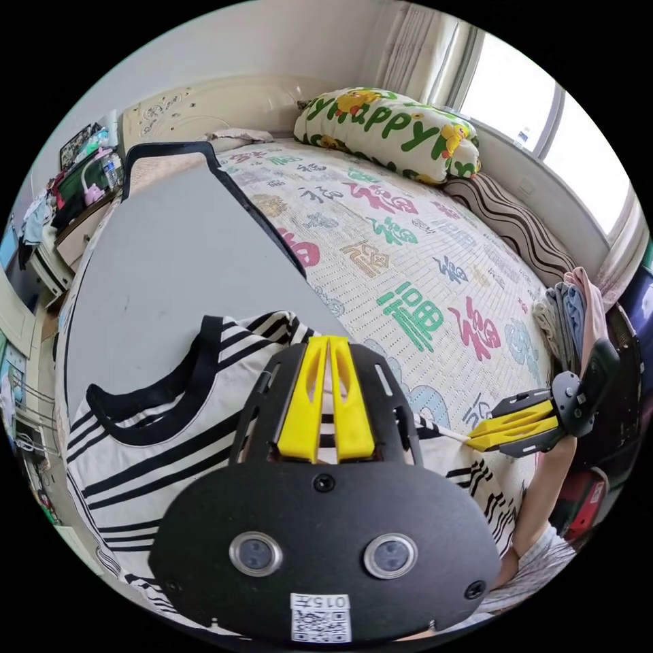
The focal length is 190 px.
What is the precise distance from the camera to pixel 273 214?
350mm

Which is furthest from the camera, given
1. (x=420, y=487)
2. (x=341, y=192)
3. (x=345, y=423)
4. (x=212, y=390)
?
(x=341, y=192)

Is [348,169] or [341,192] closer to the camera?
[341,192]

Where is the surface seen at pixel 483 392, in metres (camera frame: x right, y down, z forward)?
(0.234, 0.091, 0.230)

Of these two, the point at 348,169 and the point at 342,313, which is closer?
the point at 342,313

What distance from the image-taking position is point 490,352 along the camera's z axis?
26.7 cm

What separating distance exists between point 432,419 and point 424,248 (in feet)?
1.141

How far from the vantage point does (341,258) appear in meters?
0.307

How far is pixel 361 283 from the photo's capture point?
0.286m

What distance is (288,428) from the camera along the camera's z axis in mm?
67

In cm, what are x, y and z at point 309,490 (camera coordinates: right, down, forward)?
(-0.6, 4.5, 4.3)

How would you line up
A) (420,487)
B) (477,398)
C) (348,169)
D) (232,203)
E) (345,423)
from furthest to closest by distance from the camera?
(348,169) → (232,203) → (477,398) → (345,423) → (420,487)

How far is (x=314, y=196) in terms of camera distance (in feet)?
1.377

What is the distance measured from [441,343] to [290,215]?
14.78 inches

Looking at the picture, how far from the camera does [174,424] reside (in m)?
0.136

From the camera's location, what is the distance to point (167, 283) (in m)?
0.222

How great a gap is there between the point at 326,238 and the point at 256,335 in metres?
0.240

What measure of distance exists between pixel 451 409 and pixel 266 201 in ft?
1.804

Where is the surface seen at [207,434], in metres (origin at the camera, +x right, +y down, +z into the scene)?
(-0.117, 0.095, 0.143)

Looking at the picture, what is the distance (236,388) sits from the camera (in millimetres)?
167

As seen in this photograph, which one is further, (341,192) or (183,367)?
(341,192)

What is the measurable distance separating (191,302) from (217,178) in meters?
0.569

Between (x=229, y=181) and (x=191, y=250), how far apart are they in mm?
385
